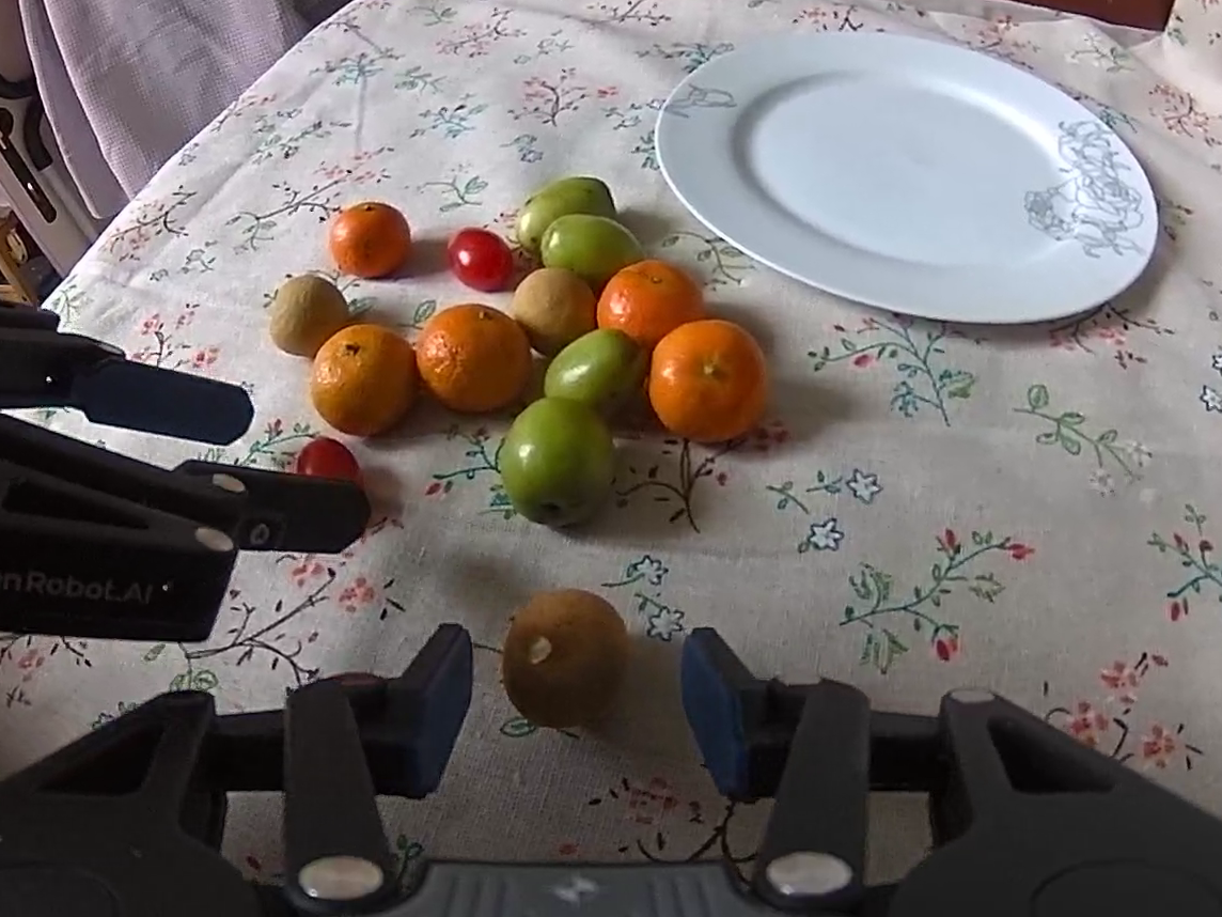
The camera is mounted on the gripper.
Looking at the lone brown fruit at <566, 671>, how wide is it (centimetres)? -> Approximately 2.6 centimetres.
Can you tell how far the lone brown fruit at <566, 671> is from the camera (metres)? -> The depth is 0.157 metres.
